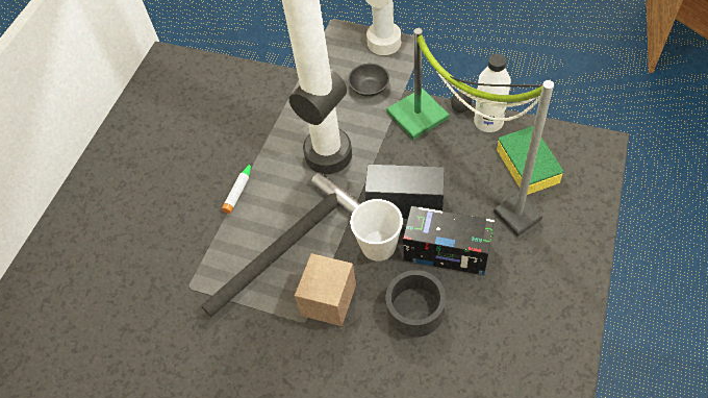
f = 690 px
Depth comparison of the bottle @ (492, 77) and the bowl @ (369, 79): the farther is the bowl.
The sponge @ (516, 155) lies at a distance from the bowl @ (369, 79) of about 1 ft.
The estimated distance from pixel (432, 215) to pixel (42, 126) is 2 ft.
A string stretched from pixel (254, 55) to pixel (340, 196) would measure 5 ft.
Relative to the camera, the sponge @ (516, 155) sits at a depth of 4 ft.
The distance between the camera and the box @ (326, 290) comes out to 3 ft.
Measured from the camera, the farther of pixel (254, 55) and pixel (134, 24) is pixel (254, 55).
